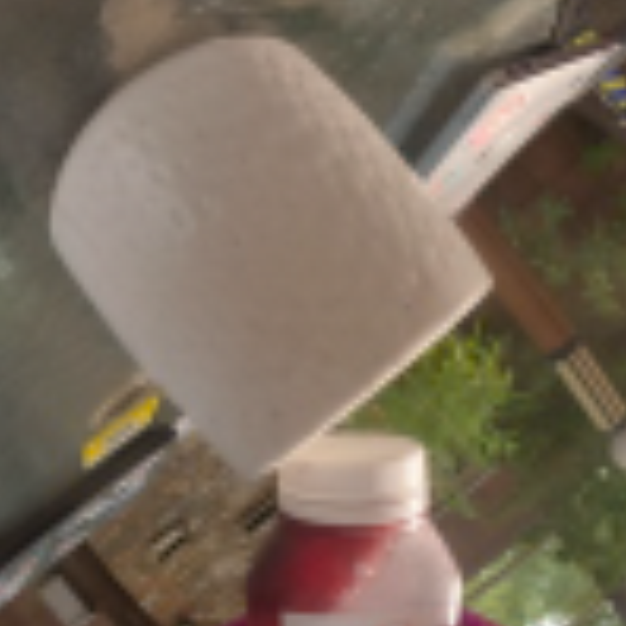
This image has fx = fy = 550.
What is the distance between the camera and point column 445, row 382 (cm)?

60.4 cm.

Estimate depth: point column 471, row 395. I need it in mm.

606 mm.

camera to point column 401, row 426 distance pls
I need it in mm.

607 mm.

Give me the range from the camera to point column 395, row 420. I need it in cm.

60.8 cm.

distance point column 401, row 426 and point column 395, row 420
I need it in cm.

1.0 cm.

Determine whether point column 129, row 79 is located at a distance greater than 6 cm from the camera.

Yep.

